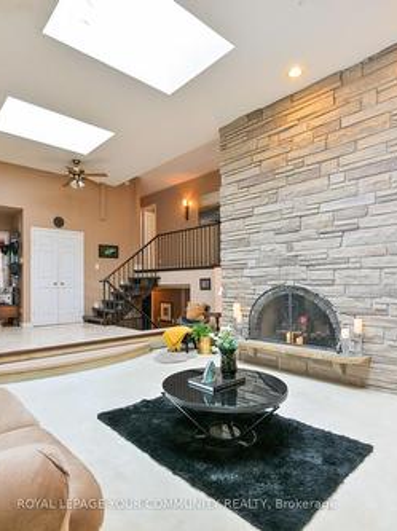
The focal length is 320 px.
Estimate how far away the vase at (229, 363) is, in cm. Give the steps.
Opposite edges: (228, 349), (229, 378)
Real size ≈ 22.5 cm
Size in pixels = √((229 - 228)² + (378 - 349)²) = 29 px
Distance = focal length · real size / size in pixels = 320 · 22.5 / 29 = 248.3 cm
